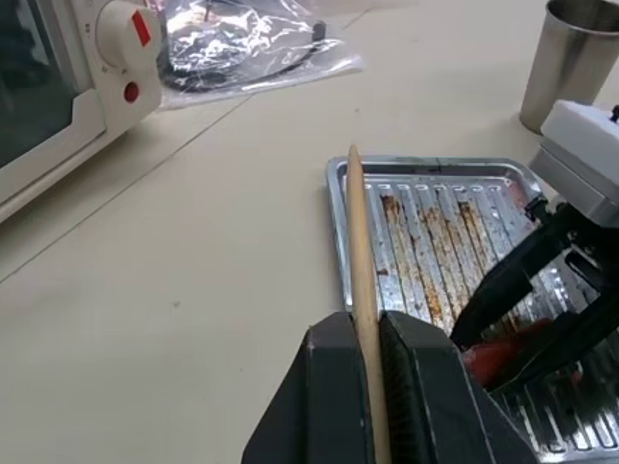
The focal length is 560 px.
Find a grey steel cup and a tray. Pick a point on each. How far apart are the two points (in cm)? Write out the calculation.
Grey steel cup: at (585, 36), depth ~ 36.1 cm
Tray: at (446, 214), depth ~ 33.4 cm
Gap across the image ~ 15.5 cm
Depth gap = 36.1 - 33.4 = 2.7 cm
Total distance = sqrt(gap across the image**2 + depth gap**2) = sqrt(15.5**2 + 2.7**2) = 15.7 cm
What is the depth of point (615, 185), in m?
0.200
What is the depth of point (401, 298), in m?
0.290
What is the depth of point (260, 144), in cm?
38.1
